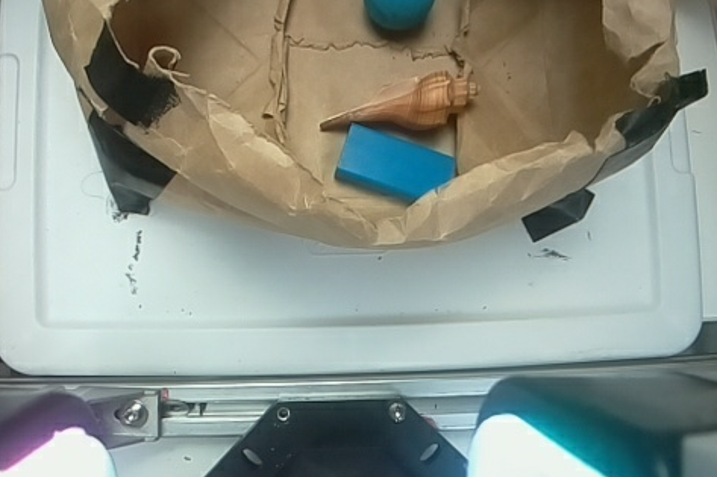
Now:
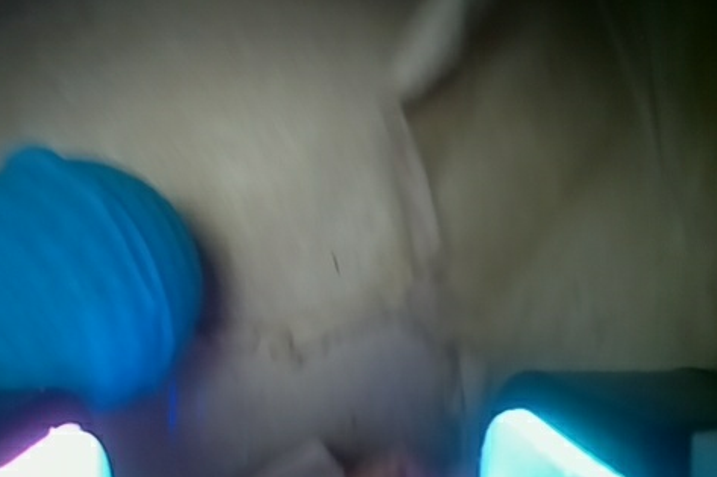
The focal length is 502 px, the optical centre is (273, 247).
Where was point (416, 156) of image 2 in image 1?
[467, 5]
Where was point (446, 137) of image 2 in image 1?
[477, 2]
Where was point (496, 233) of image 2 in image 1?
[484, 35]
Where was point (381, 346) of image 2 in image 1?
[441, 59]
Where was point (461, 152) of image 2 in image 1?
[481, 8]
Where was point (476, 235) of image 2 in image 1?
[478, 34]
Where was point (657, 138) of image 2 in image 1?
[542, 22]
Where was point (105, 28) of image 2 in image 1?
out of view
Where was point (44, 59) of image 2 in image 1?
out of view
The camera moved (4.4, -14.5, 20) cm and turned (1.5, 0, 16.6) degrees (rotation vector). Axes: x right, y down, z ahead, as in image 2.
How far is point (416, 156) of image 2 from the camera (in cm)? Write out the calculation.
In image 1: (467, 5)
Lens distortion: too large to triangulate
Estimated depth ≈ 8.9 cm
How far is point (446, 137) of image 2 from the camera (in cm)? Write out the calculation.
In image 1: (477, 2)
Lens distortion: too large to triangulate
Estimated depth ≈ 8.9 cm
